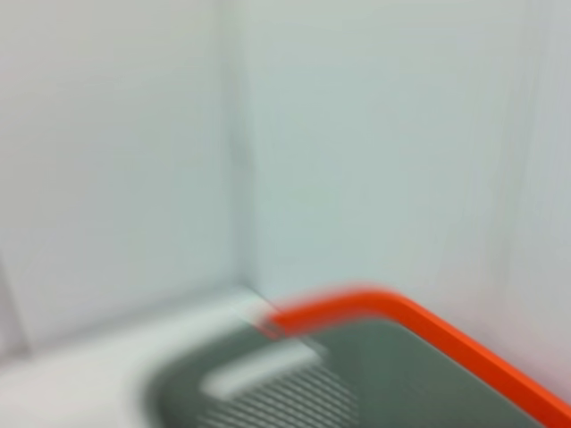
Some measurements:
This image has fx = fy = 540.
the spot at (x=474, y=218) camera distance - 49.2 cm
real distance the spot at (x=474, y=218) to the spot at (x=440, y=188) - 4.3 cm
the spot at (x=440, y=188) vs the spot at (x=129, y=94) nearer camera - the spot at (x=440, y=188)
